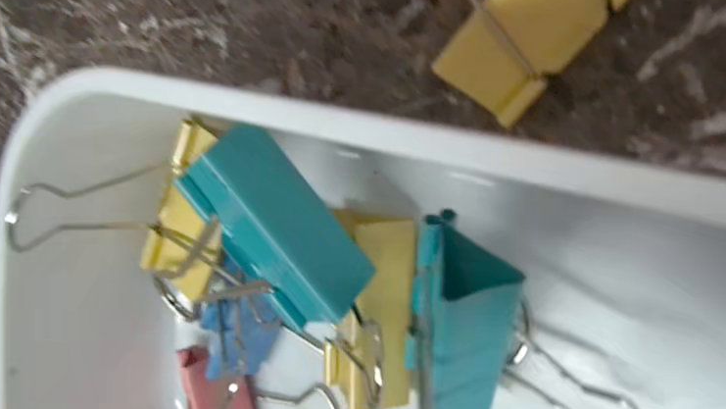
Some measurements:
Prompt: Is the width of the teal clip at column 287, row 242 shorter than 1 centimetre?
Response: nope

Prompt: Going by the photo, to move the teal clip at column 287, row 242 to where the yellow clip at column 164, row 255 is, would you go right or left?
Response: left

